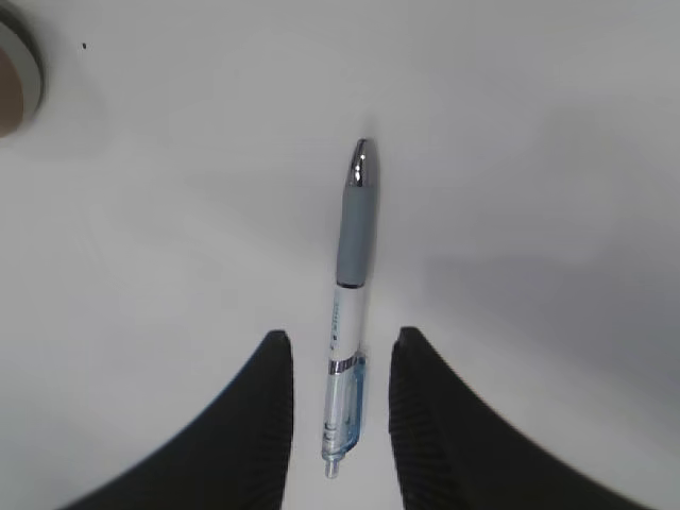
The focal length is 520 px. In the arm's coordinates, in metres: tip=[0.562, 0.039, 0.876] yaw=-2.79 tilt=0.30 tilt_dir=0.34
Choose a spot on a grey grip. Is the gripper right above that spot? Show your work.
Grey grip: pixel (357, 231)
Where the gripper would land: (399, 215)
Error right in the picture: about -0.014 m
Error up in the picture: about -0.004 m
Picture right, in the arm's axes = (cos(yaw), sin(yaw)) = (cos(-2.79), sin(-2.79)) = (-0.939, -0.344)
Picture up, in the arm's axes = (-sin(yaw), cos(yaw)) = (0.344, -0.939)
Move = error right * picture right + error up * picture up = -0.014 * (-0.939, -0.344) + (-0.004) * (0.344, -0.939) = (0.012, 0.009) m
New position = tip + move = (0.562, 0.039) + (0.012, 0.009) = (0.574, 0.048) m
Distance to move = sqrt(0.012^2 + 0.009^2) = 0.015 m
Lined up (within 0.02 m)? 0.015 < 0.02, so yes
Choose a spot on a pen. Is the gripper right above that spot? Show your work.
Pen: pixel (343, 388)
Where the gripper would land: (399, 215)
Error right in the picture: about -0.018 m
Error up in the picture: about -0.072 m
Picture right, in the arm's axes = (cos(yaw), sin(yaw)) = (cos(-2.79), sin(-2.79)) = (-0.939, -0.344)
Picture up, in the arm's axes = (-sin(yaw), cos(yaw)) = (0.344, -0.939)
Move = error right * picture right + error up * picture up = -0.018 * (-0.939, -0.344) + (-0.072) * (0.344, -0.939) = (-0.008, 0.074) m
New position = tip + move = (0.562, 0.039) + (-0.008, 0.074) = (0.554, 0.113) m
Distance to move = sqrt((-0.008)^2 + 0.074^2) = 0.074 m
Lined up (within 0.02 m)? 0.074 >= 0.02, so no
